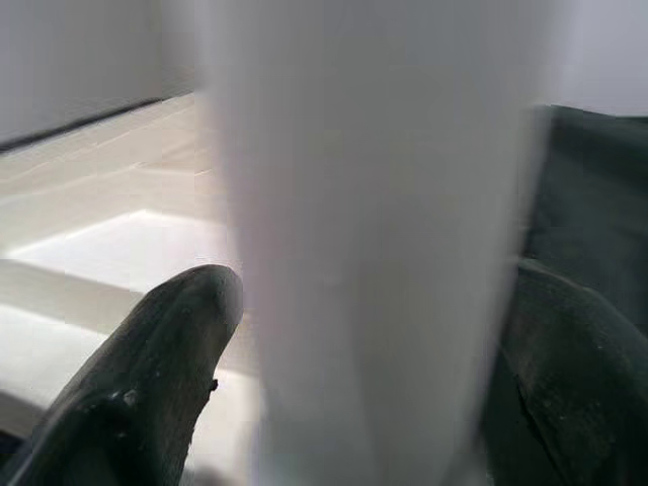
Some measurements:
Pixel (599,457) sits 2.5 inches from the camera.
The image puts pixel (565,374) at a depth of 2.6 inches.
In this image, the depth of pixel (194,413) is roughly 2.9 inches.
Relative to the camera, pixel (498,334) sits at a depth of 3.1 inches.
